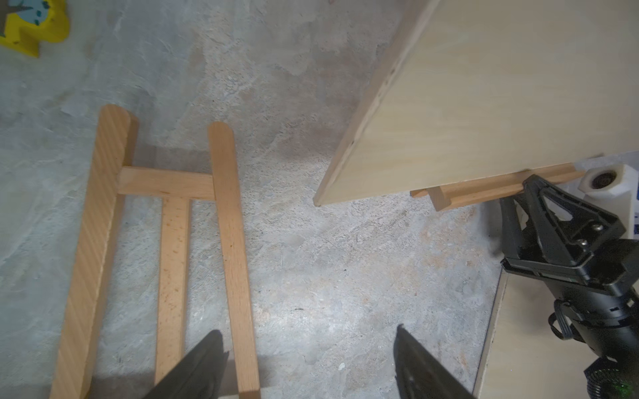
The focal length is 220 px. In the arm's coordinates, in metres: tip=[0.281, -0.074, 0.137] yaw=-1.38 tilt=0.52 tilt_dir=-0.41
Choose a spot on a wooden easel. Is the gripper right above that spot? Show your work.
Wooden easel: at (116, 179)
Going straight down, the gripper lands at: (270, 259)
Offset right in the picture ≈ -0.107 m
Offset up in the picture ≈ 0.069 m
Picture right, in the arm's axes = (cos(yaw), sin(yaw)) = (cos(-1.38), sin(-1.38)) = (0.190, -0.982)
Picture up, in the arm's axes = (-sin(yaw), cos(yaw)) = (0.982, 0.190)
Move = offset right · picture right + offset up · picture up = -0.107 · (0.190, -0.982) + 0.069 · (0.982, 0.190) = (0.047, 0.118) m
Goal = tip + move = (0.281, -0.074) + (0.047, 0.118) = (0.328, 0.044) m
Length of the move = √(0.047² + 0.118²) = 0.127 m
Lined up (within 0.02 m)? 0.127 ≥ 0.02, so no
